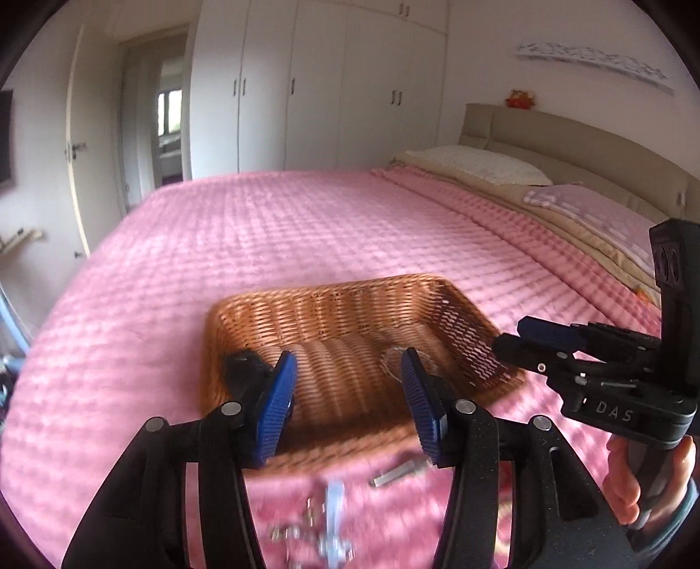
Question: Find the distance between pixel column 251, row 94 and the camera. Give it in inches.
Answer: 56.0 inches

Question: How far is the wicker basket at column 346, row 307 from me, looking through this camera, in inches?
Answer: 12.3 inches

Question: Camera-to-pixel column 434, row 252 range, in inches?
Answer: 21.9 inches

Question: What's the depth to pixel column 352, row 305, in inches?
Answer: 12.4 inches

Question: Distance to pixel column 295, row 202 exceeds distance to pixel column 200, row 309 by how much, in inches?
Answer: 16.7 inches

